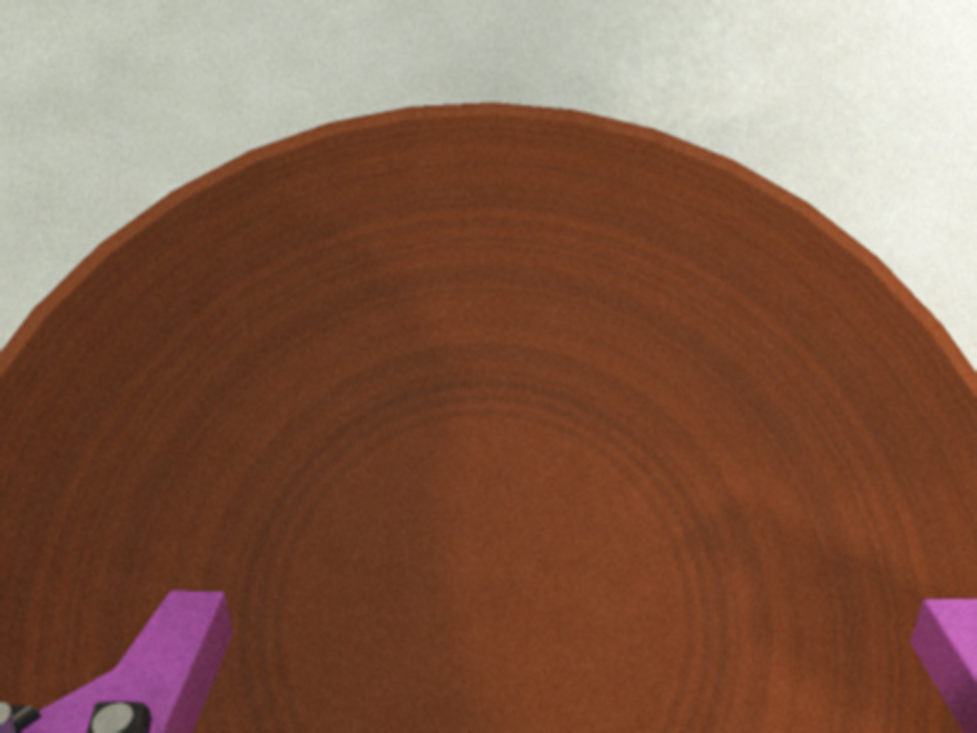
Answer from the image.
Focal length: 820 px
Where does the bowl near <491, 441> sit laterally compared with the fingertips? Should be 0.5 inches to the left.
Where does point <630, 575> sit laterally compared with the fingertips? Should be 0.6 inches to the right.
Where does point <718, 684> sit laterally compared with the fingertips? Should be 1.3 inches to the right.
Where does point <670, 102> sit laterally compared with the fingertips? Should be 1.3 inches to the right.
